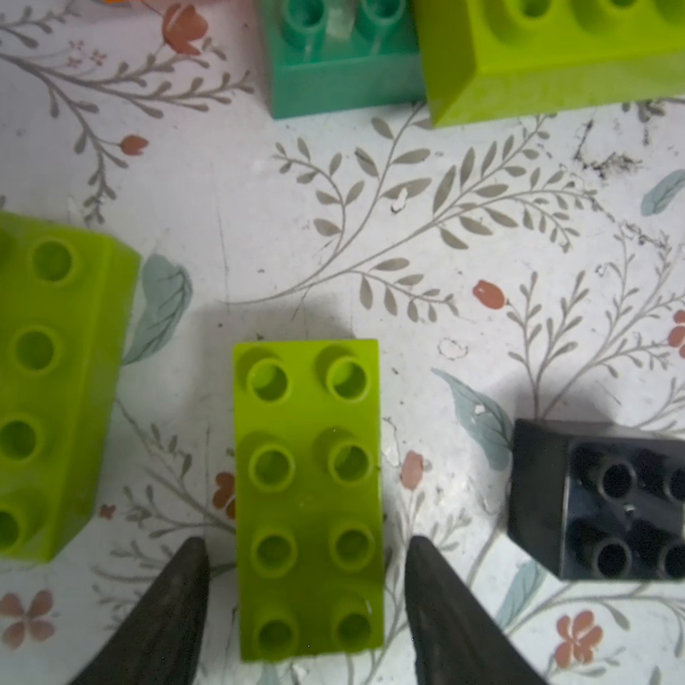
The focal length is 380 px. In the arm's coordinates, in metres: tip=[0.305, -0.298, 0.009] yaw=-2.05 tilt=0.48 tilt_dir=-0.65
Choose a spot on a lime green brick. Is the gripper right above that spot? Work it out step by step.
Lime green brick: pixel (303, 386)
Spot straight below the gripper: (313, 555)
Offset right in the image ≈ -0.002 m
Offset up in the image ≈ 0.042 m
Image right, in the arm's axes = (cos(yaw), sin(yaw)) = (cos(-2.05), sin(-2.05)) = (-0.461, -0.887)
Image up, in the arm's axes = (-sin(yaw), cos(yaw)) = (0.887, -0.461)
Move = offset right × image right + offset up × image up = -0.002 × (-0.461, -0.887) + 0.042 × (0.887, -0.461) = (0.038, -0.018) m
New position = tip + move = (0.305, -0.298) + (0.038, -0.018) = (0.343, -0.316) m
Length of the move = √(0.038² + (-0.018)²) = 0.042 m
Lined up (within 0.02 m)? 0.042 ≥ 0.02, so no
